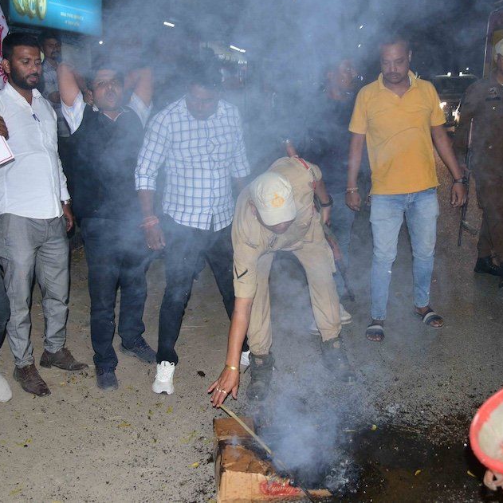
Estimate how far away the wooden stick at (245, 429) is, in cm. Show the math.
Edges: (221, 405), (273, 457)
Real size ~ 35.1 cm
Size in the image = sqrt((273 - 221)**2 + (457 - 405)**2) = 74 px
Focal length ~ 580 px
Depth = focal length * real size / size in the image = 580 * 35.1 / 74 = 275.1 cm
